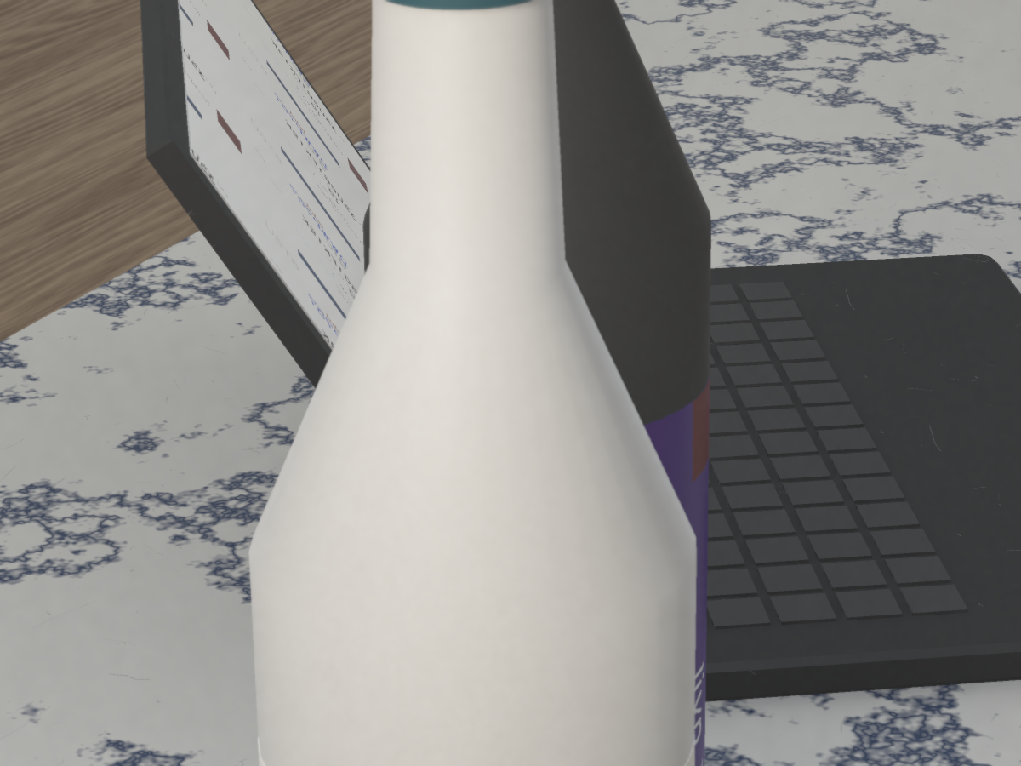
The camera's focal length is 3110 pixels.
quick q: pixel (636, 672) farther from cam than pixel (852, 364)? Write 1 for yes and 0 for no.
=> 0
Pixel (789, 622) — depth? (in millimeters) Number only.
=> 877
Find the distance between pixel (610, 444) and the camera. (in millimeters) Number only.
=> 505
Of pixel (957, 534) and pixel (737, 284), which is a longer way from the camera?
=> pixel (737, 284)
